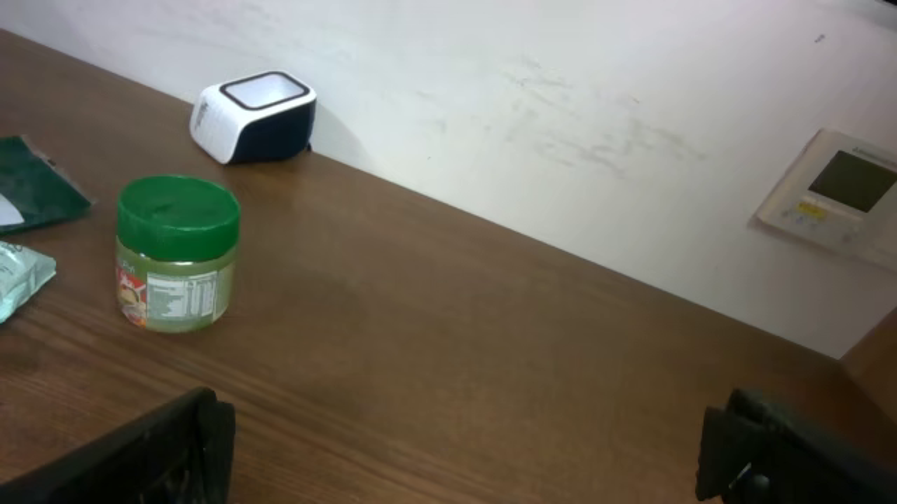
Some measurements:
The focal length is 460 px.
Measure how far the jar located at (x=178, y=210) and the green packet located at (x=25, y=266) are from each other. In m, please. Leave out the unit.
0.097
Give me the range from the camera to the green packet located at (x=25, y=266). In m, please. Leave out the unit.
0.267
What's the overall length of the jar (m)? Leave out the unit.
0.099
